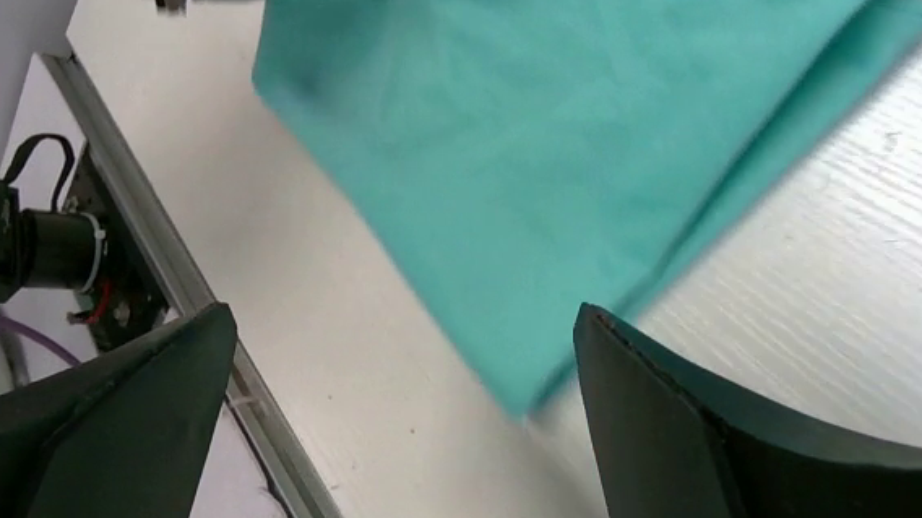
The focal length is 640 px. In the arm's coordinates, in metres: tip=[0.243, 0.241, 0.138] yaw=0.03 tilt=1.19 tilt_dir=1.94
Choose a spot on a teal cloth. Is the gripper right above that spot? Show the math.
Teal cloth: pixel (619, 34)
Where the gripper would land: (619, 338)
Offset right in the picture ≈ 0.015 m
Offset up in the picture ≈ 0.112 m
Picture right, in the arm's axes = (cos(yaw), sin(yaw)) = (cos(0.03), sin(0.03)) = (1.000, 0.030)
Picture up, in the arm's axes = (-sin(yaw), cos(yaw)) = (-0.030, 1.000)
Move = offset right · picture right + offset up · picture up = 0.015 · (1.000, 0.030) + 0.112 · (-0.030, 1.000) = (0.012, 0.112) m
New position = tip + move = (0.243, 0.241) + (0.012, 0.112) = (0.255, 0.353) m
Length of the move = √(0.012² + 0.112²) = 0.113 m
Lined up (within 0.02 m)? 0.113 ≥ 0.02, so no
